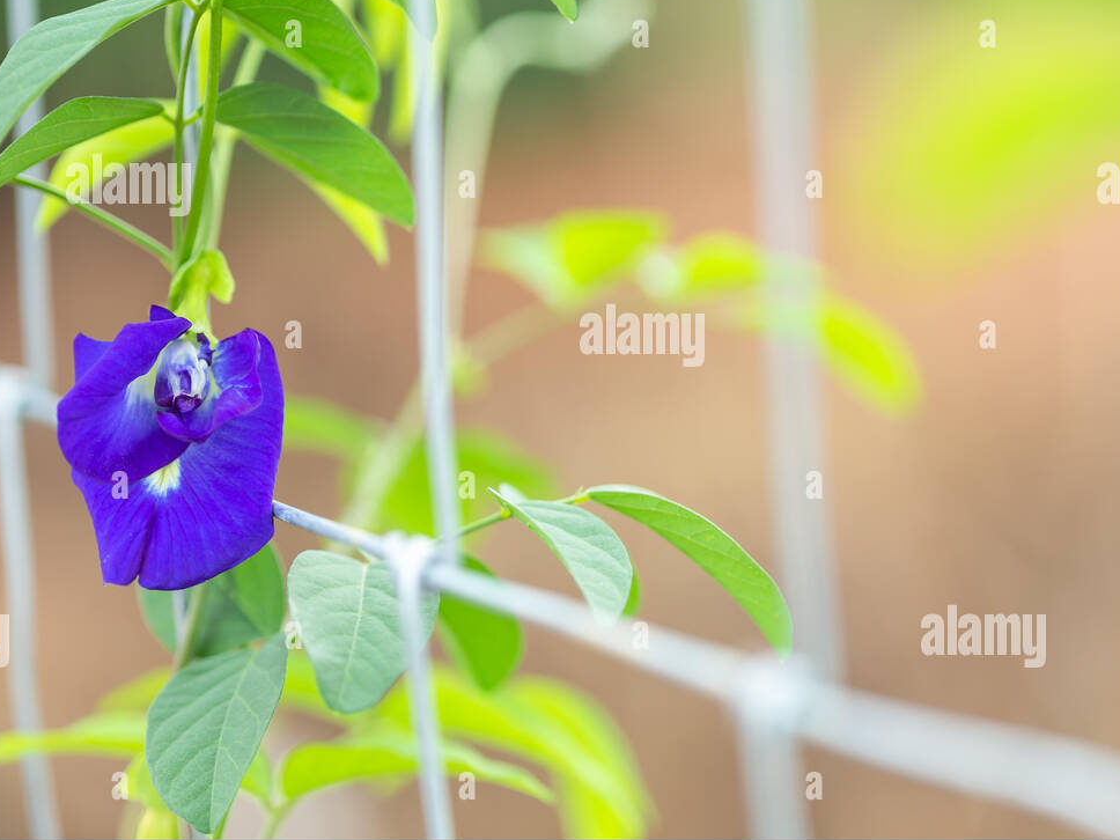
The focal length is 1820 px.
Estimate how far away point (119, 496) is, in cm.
29.4
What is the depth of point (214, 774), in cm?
29.4
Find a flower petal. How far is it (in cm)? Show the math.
Pixel: (194, 499)
Endpoints: (107, 581), (281, 418)
Apparent span = sqrt((281 - 107)^2 + (581 - 418)^2) = 238 px
True span ≈ 3.8 cm
Distance = focal length * true span / apparent span = 1820 * 3.8 / 238 = 29.1 cm
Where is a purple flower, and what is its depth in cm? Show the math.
Pixel: (175, 450)
Endpoints: (169, 311), (177, 588)
Apparent span = sqrt((177 - 169)^2 + (588 - 311)^2) = 277 px
True span ≈ 4.4 cm
Distance = focal length * true span / apparent span = 1820 * 4.4 / 277 = 28.9 cm
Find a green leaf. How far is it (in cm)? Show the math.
Pixel: (392, 764)
Endpoints: (285, 761), (552, 794)
Apparent span = sqrt((552 - 285)^2 + (794 - 761)^2) = 269 px
True span ≈ 5.3 cm
Distance = focal length * true span / apparent span = 1820 * 5.3 / 269 = 35.9 cm
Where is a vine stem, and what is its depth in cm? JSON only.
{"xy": [61, 193], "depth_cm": 30.3}
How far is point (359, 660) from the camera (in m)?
0.287
